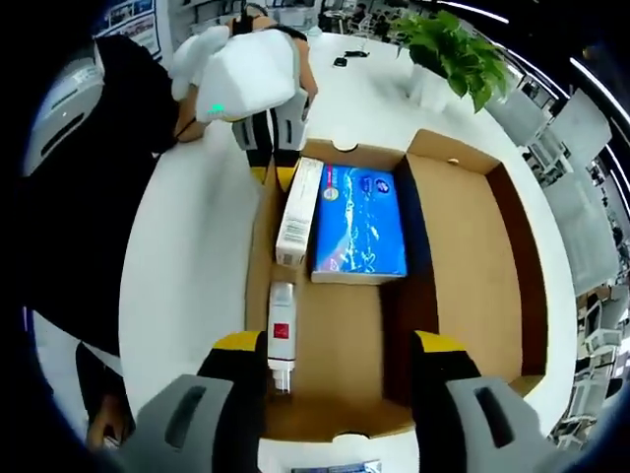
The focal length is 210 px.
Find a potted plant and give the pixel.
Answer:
[453, 53]

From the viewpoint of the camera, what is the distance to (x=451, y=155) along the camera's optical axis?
8.82 inches

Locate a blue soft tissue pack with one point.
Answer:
(359,222)

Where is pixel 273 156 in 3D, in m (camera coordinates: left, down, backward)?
(0.060, -0.089, -0.202)

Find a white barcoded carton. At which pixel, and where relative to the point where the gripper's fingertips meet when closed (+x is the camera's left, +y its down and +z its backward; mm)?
(298, 212), offset (42, -83, -76)

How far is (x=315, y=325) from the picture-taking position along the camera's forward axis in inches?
8.78

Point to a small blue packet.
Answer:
[338,468]

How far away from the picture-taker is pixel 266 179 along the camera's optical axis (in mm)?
186

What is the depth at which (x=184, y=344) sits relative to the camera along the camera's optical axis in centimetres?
18.7

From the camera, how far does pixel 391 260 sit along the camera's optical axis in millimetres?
206

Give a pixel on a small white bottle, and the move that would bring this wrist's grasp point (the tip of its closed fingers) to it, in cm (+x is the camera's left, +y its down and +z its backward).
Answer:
(282,334), offset (5.8, 3.7, -5.7)

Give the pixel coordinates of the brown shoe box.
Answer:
[325,419]

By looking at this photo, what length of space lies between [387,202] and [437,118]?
45.7 centimetres

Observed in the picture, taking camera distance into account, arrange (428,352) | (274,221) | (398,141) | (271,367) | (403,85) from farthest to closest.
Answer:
(403,85) > (398,141) > (274,221) > (271,367) > (428,352)

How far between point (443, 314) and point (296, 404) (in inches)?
7.31

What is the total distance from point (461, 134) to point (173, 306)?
2.454ft

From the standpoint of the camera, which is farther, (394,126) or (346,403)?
(394,126)

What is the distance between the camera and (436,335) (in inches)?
3.67

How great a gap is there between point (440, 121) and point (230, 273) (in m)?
0.622

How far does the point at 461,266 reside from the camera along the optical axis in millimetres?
176

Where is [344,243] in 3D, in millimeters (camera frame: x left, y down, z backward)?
(-14, 4, -205)

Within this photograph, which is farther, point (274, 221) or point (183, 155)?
point (183, 155)

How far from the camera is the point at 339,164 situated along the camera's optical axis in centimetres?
24.4
